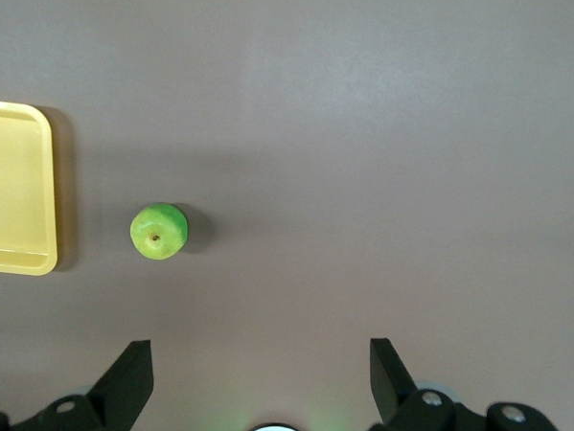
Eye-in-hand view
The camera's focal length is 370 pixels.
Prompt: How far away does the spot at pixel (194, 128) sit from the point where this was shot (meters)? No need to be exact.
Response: 0.55

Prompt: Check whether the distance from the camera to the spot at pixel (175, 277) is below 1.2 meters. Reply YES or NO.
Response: YES

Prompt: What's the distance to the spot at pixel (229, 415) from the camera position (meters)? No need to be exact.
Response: 0.69

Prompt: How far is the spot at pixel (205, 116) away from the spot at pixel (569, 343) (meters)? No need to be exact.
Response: 0.72

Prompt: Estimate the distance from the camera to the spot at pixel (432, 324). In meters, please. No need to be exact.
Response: 0.64

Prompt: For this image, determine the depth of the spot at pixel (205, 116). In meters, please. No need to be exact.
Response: 0.54

